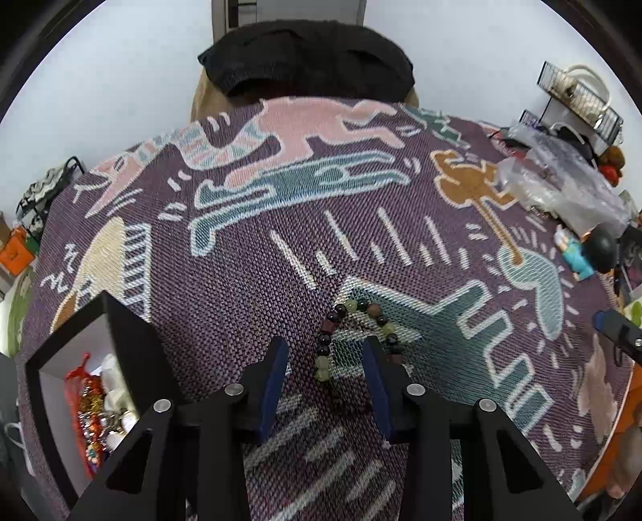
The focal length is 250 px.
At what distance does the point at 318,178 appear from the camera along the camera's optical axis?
22.8cm

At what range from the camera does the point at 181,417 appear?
63 millimetres

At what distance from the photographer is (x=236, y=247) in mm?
181

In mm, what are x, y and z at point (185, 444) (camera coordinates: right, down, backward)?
(-47, 57, -61)

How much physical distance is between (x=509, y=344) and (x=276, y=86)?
54.9 centimetres

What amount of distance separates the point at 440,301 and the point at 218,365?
0.161 metres

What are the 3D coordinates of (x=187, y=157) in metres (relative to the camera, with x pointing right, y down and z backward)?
(-0.167, -0.149, -0.243)

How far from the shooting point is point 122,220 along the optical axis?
7.53 inches

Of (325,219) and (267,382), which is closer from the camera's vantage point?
(267,382)

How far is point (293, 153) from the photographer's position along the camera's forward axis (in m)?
0.251

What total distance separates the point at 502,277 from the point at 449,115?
0.366 m

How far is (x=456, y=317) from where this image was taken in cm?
16.5

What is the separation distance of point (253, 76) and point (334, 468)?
21.13 inches

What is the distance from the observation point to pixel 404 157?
26.6 cm

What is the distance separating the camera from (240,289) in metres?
0.164

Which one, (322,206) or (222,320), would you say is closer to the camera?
(222,320)

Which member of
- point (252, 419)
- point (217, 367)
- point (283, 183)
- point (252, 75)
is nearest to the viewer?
point (252, 419)

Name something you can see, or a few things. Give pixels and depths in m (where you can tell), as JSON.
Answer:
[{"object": "black garment", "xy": [308, 59]}, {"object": "crumpled clear plastic bag", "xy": [561, 189]}, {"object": "patterned purple cloth", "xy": [321, 225], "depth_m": 0.198}, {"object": "open black jewelry box", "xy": [86, 384]}]
